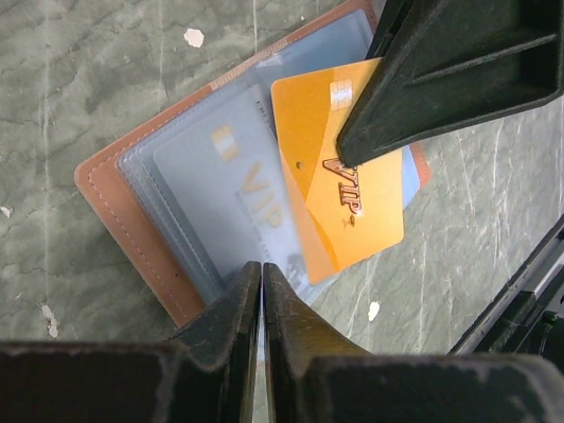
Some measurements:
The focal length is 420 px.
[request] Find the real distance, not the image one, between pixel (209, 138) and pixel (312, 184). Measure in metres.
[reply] ~0.049 m
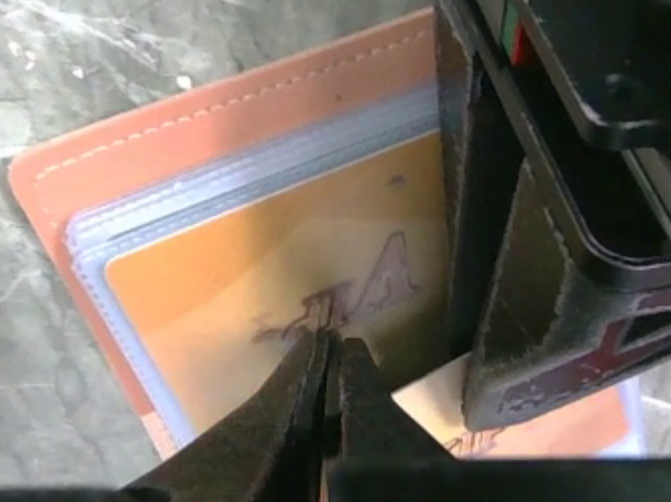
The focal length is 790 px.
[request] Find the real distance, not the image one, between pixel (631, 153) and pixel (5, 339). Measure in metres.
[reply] ~0.120 m
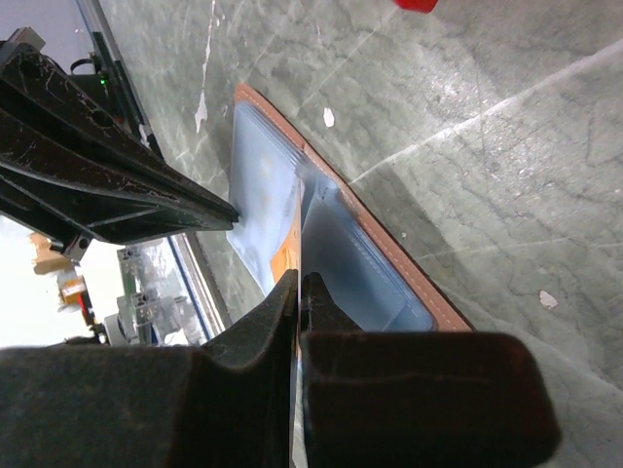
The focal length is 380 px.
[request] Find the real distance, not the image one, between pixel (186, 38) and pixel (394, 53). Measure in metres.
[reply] ~0.198 m
